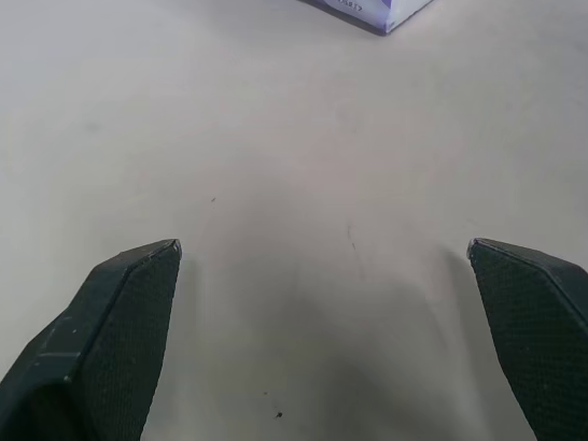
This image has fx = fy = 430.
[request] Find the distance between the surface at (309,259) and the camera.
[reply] 11.4 cm
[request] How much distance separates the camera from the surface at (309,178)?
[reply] 13.0 cm
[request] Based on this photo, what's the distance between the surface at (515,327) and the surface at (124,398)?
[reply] 7.2 cm
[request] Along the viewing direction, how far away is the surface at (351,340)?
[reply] 10.0 cm
